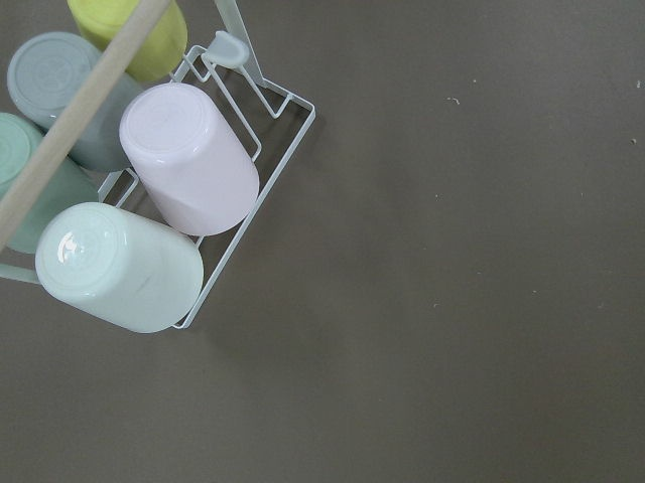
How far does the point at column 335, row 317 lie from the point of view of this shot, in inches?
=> Maybe 15.3 in.
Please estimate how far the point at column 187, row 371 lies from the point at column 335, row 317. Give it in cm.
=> About 12.9 cm.
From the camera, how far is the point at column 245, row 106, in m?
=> 0.422 m from the camera.
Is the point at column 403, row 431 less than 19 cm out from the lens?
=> No.
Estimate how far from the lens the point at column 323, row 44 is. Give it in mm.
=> It's about 431 mm away.
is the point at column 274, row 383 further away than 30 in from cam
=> No.
